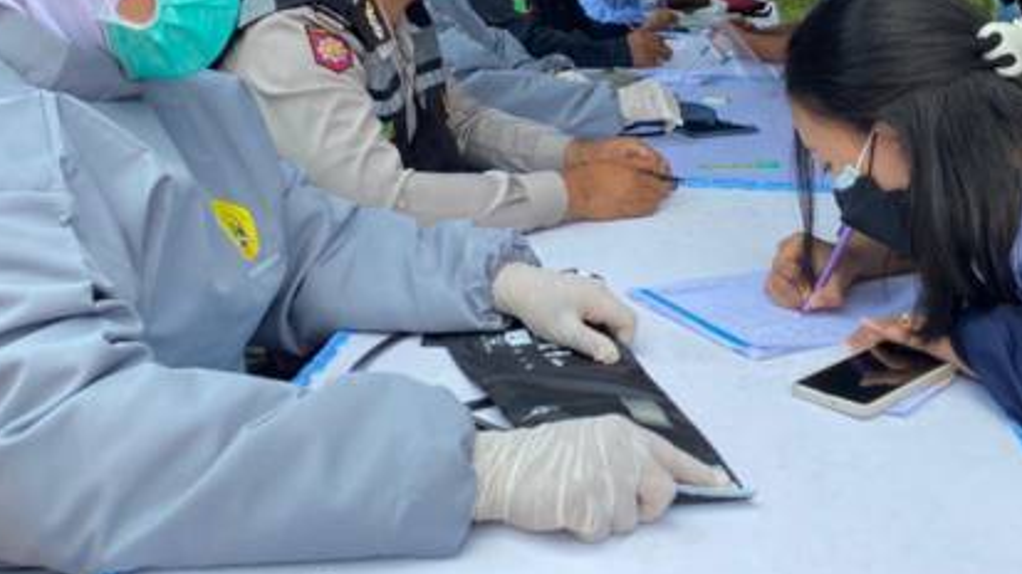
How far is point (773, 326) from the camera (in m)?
1.663
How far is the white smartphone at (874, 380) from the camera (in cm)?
140.9
